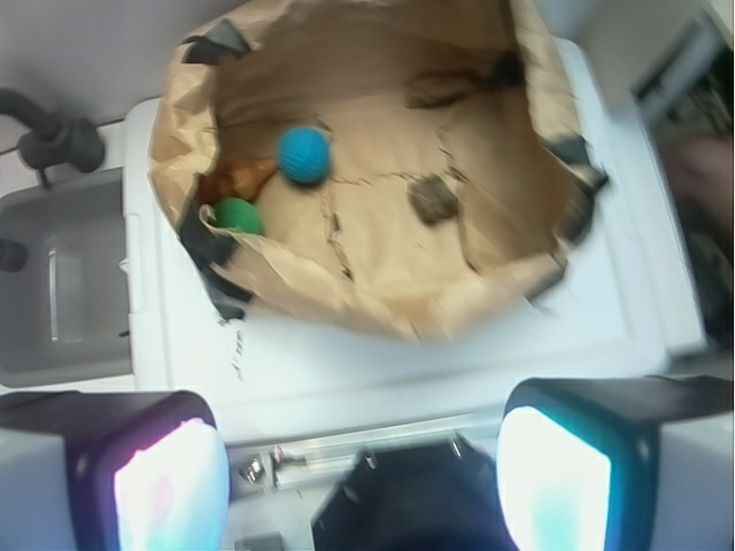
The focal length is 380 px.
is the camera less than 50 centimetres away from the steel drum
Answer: I'd need a view that shows the steel drum, and this one doesn't.
depth from camera for the spot at (160, 43)
Reply in plain English.
Answer: From the viewpoint of this photo, the spot at (160, 43) is 27.3 centimetres away.
Checking: how far is the spot at (138, 23) from my camera right now? Reply in plain English.
Answer: From the lens, the spot at (138, 23) is about 25.3 centimetres away.
Give a pixel on a green ball, and its distance along the optical axis in cm.
Answer: (236, 214), 27.3 centimetres
